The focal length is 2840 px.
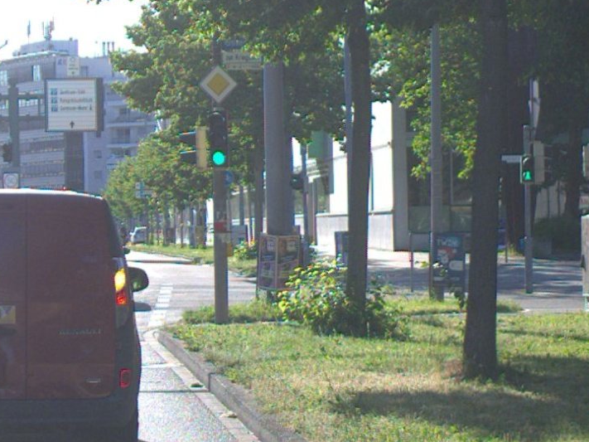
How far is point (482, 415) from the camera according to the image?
2062cm

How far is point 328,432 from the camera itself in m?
19.9

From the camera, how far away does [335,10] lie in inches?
1279

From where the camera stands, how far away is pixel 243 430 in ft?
75.4

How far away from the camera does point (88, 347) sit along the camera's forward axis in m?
17.3

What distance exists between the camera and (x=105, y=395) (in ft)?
56.8

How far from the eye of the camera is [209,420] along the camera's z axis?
2406cm

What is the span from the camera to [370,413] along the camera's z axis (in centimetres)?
2133

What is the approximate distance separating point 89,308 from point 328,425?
382 centimetres

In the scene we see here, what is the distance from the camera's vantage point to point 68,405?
17.3 m

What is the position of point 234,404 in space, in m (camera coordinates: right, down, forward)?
(-0.56, 1.69, 26.43)

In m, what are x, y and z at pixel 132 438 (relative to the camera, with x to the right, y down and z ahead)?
(-0.99, 1.32, 17.34)

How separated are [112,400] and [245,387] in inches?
345

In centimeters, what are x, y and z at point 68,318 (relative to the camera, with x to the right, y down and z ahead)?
(-138, 59, 1733)
